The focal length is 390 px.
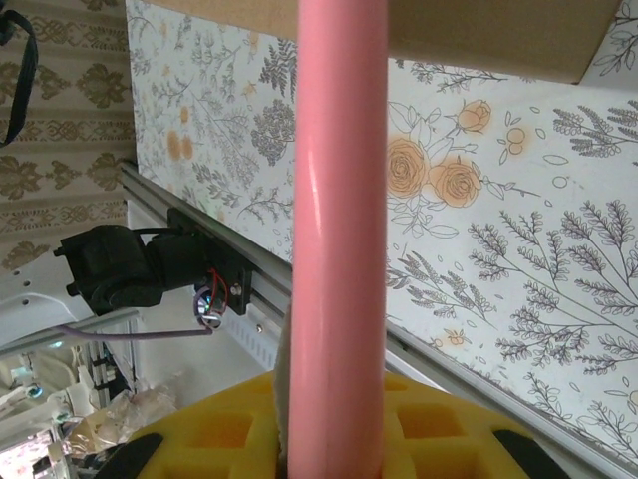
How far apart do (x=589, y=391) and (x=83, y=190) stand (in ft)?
2.415

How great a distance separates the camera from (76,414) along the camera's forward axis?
3.919 ft

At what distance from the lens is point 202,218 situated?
49.3cm

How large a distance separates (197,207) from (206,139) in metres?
0.092

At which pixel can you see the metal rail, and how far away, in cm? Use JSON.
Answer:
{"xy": [269, 299], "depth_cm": 41.2}

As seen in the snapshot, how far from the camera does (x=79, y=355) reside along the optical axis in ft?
3.937

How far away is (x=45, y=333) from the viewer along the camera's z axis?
0.682 metres

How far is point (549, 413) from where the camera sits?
217 millimetres

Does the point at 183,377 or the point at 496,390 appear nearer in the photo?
the point at 496,390

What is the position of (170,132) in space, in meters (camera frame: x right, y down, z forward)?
(-0.199, -0.141, 0.512)

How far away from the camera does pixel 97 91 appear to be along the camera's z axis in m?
0.625

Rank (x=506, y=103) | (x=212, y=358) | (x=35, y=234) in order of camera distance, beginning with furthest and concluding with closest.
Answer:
(x=35, y=234) → (x=212, y=358) → (x=506, y=103)

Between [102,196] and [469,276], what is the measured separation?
66.6cm

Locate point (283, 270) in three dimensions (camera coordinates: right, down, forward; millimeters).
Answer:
(-38, 31, 385)

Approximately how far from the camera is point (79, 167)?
2.120 ft

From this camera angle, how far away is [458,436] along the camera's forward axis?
67 mm

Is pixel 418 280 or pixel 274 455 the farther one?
pixel 418 280

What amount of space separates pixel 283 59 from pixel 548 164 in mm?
225
